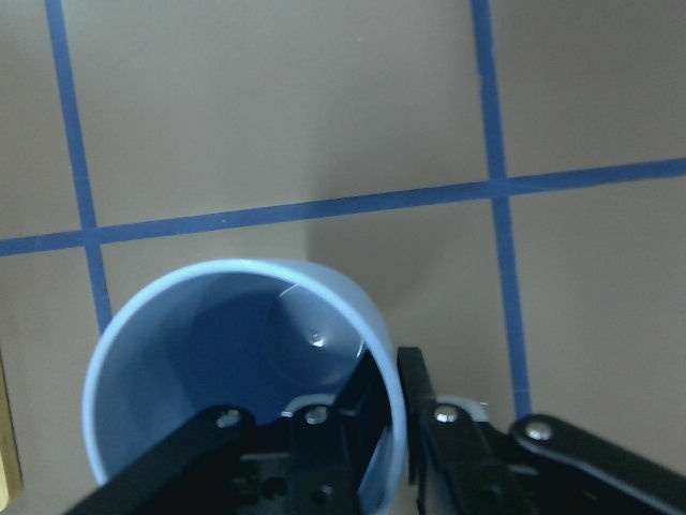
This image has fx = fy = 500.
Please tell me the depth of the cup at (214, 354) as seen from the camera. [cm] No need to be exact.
About 20 centimeters from the camera.
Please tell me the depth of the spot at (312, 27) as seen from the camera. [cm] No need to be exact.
About 28 centimeters from the camera.
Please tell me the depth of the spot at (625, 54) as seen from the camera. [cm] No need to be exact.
About 27 centimeters from the camera.
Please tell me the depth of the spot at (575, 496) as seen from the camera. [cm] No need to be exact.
About 10 centimeters from the camera.
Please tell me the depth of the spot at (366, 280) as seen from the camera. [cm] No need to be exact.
About 30 centimeters from the camera.
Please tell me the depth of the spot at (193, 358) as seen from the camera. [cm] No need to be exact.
About 19 centimeters from the camera.
